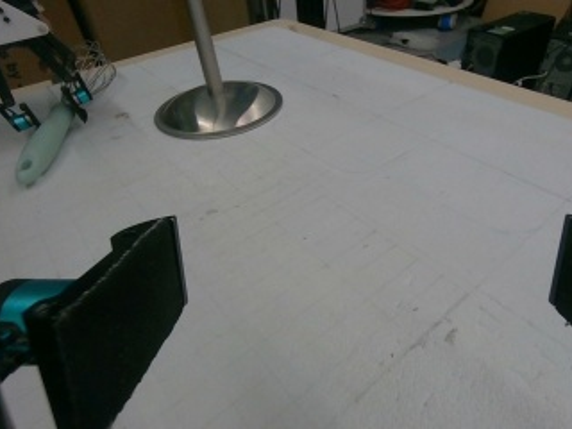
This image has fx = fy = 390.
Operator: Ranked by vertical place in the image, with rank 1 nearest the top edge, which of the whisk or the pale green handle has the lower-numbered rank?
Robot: the whisk
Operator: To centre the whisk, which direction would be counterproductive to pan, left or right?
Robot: right
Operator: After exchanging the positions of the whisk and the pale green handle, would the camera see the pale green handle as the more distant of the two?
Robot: yes
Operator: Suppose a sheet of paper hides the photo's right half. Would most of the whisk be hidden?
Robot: no
